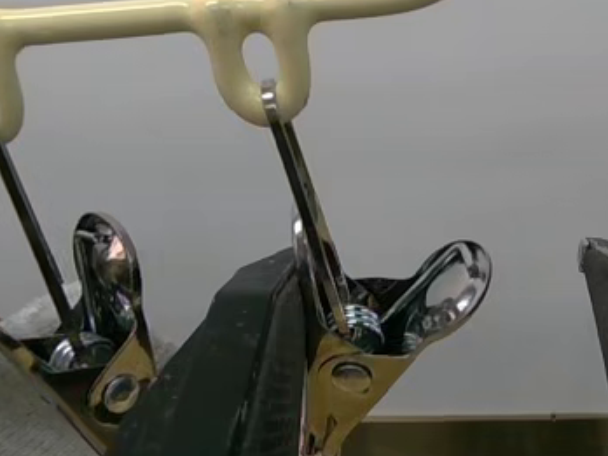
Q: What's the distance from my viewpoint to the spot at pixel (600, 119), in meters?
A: 0.583
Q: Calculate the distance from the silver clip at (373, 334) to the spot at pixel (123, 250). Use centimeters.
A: 4.0
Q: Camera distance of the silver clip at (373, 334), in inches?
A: 4.2
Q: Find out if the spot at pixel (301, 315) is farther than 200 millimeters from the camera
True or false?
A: false
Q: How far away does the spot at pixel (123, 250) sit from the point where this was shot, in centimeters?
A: 10.8
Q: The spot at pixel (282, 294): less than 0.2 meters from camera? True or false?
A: true
